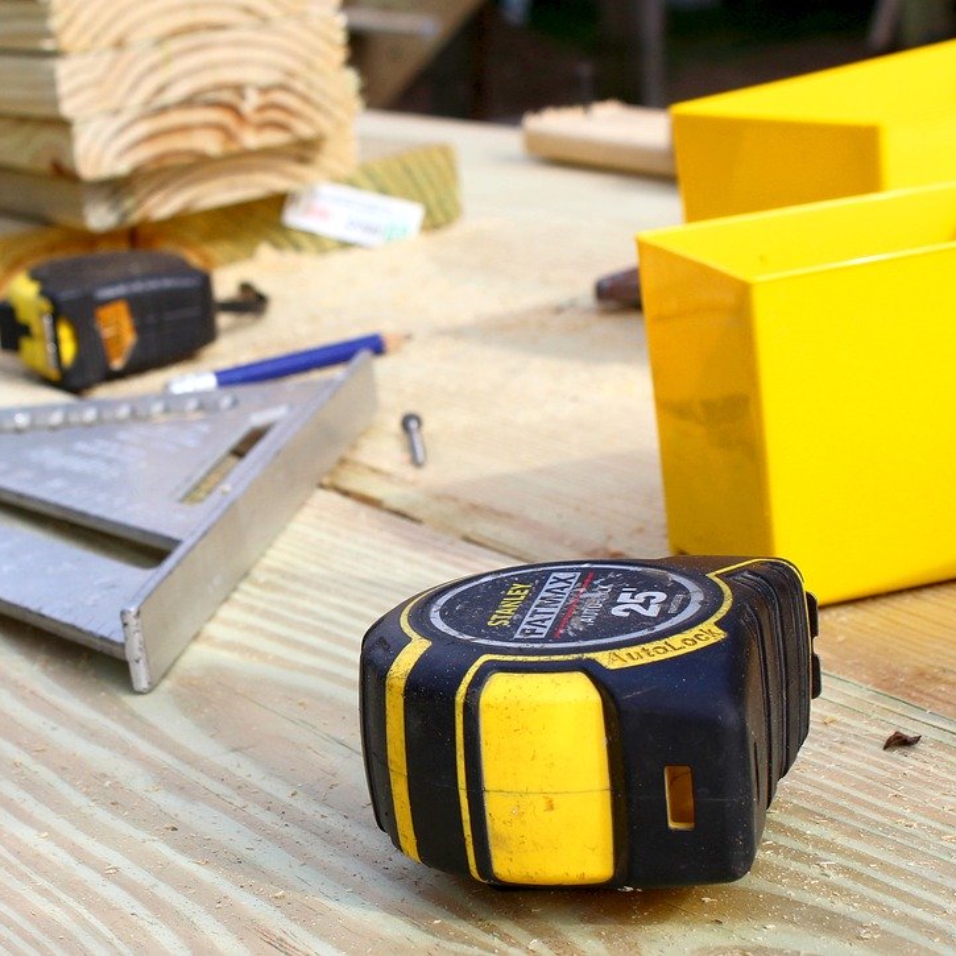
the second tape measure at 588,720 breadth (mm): 84
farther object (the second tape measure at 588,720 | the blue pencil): blue pencil
